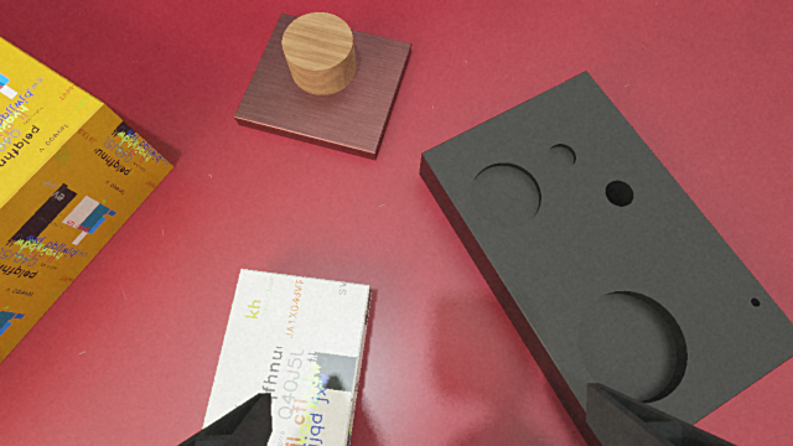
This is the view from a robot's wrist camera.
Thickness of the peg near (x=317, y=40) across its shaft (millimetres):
40 mm
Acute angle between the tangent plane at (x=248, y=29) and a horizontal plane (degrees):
0°
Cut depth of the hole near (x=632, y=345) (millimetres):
8 mm
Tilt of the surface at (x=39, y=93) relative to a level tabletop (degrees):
0°
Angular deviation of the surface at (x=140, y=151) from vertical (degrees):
0°
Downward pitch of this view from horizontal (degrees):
72°
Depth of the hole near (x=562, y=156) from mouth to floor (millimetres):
3 mm
